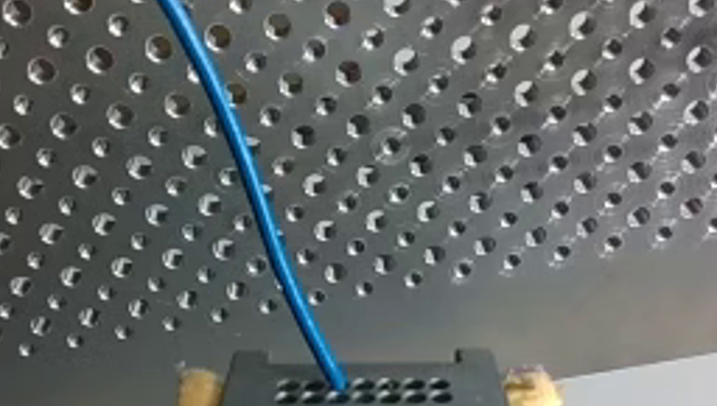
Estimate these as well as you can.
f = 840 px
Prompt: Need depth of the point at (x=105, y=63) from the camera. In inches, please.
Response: Around 11.2 in.

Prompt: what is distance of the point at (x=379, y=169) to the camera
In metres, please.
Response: Close to 0.307 m.

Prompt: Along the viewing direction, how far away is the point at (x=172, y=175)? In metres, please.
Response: Around 0.303 m.

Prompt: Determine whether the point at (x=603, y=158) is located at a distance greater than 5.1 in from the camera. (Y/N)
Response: Y.

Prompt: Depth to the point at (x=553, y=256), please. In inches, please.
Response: Looks like 13.0 in.

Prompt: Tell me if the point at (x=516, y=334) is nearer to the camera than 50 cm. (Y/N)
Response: Y.

